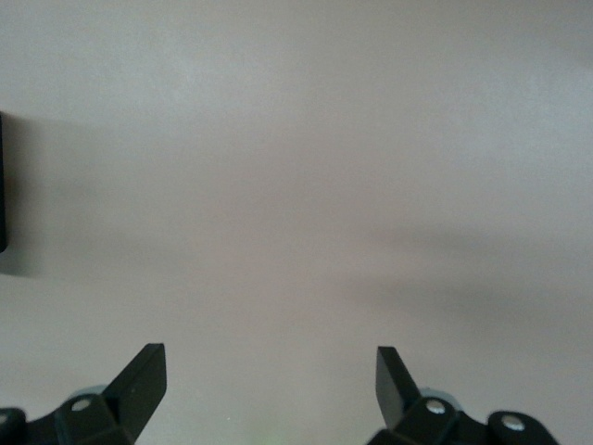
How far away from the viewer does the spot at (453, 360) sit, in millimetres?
Roughly 550 mm from the viewpoint.
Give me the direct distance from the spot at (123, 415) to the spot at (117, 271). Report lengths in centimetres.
Approximately 49.6 cm.
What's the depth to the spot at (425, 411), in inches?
Roughly 4.0 in from the viewpoint.
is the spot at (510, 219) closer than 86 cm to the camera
yes
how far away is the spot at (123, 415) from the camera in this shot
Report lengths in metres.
I'd estimate 0.115 m.
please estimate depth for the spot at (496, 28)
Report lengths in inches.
About 17.7 in from the camera.
